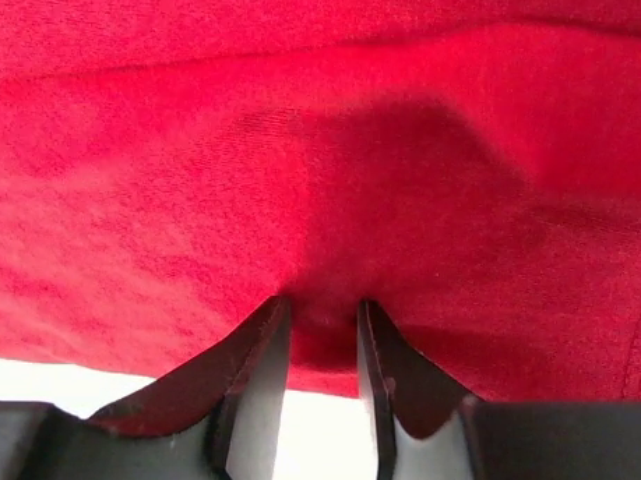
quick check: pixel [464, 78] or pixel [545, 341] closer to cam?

Pixel [464, 78]

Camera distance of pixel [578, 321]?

132 millimetres

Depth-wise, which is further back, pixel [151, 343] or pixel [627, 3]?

Pixel [151, 343]

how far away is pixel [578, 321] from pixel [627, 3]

75 millimetres

